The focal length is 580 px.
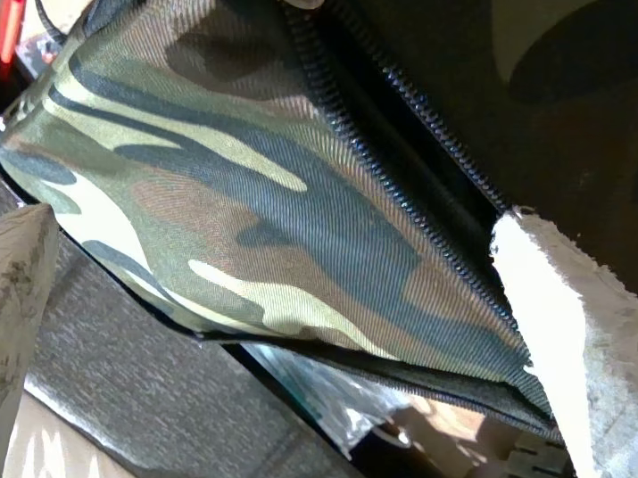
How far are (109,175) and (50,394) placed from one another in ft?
1.84

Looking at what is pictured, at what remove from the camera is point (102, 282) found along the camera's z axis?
74.3 centimetres

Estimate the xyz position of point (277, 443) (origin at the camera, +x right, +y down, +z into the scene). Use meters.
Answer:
(-0.063, 0.307, 0.855)

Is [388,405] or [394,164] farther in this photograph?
[388,405]

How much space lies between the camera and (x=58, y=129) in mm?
223

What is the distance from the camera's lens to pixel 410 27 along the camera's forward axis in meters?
0.11

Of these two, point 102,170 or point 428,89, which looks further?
point 102,170

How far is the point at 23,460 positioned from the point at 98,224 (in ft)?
1.72

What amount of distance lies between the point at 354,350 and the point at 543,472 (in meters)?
0.32

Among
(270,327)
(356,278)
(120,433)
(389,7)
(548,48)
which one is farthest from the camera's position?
(120,433)

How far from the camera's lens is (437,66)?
119mm

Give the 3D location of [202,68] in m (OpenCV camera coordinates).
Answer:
(-0.027, -0.039, 0.132)

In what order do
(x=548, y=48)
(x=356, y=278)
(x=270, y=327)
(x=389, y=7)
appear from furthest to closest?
(x=270, y=327)
(x=356, y=278)
(x=548, y=48)
(x=389, y=7)

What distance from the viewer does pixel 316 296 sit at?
0.23 meters

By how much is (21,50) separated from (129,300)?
1.128 feet

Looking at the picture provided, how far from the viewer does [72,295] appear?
72.2 cm

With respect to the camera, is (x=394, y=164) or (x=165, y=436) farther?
(x=165, y=436)

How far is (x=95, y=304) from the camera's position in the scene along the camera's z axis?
28.98 inches

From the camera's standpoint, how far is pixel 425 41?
0.12m

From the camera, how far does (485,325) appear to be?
0.16m

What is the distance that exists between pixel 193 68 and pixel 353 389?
2.306 feet

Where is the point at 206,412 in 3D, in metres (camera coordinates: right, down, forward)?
(-0.161, 0.247, 0.801)

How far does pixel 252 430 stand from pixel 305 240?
0.71 meters
